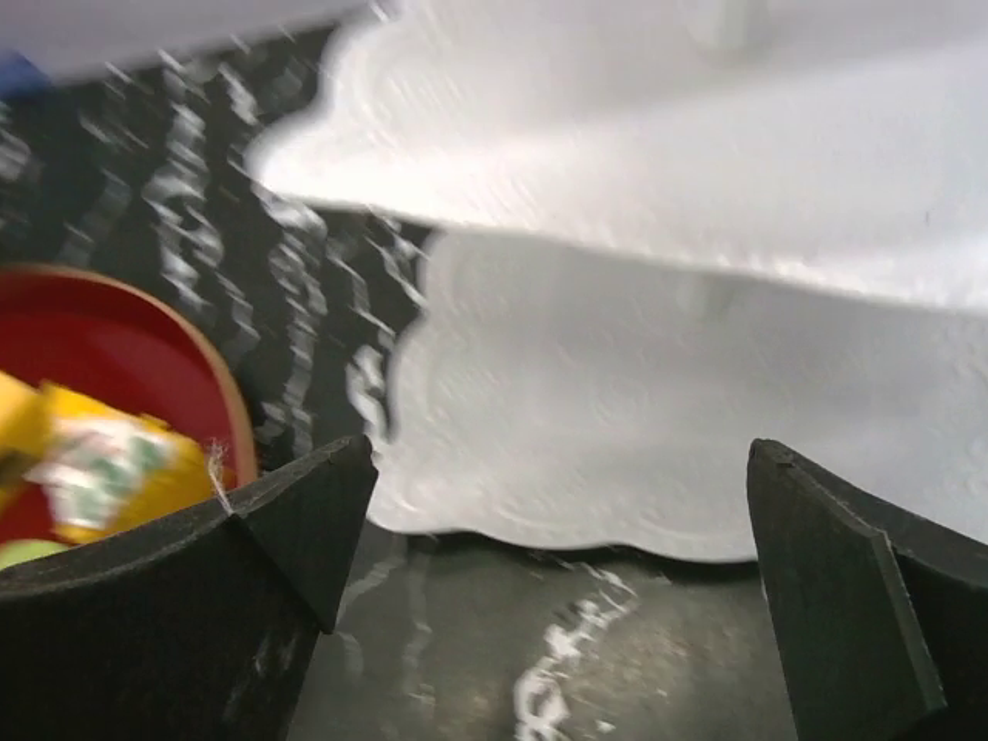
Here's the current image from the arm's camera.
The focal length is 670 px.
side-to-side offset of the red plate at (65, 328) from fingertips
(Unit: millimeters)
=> left: 242 mm
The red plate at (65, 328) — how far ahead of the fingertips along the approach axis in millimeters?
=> 144 mm
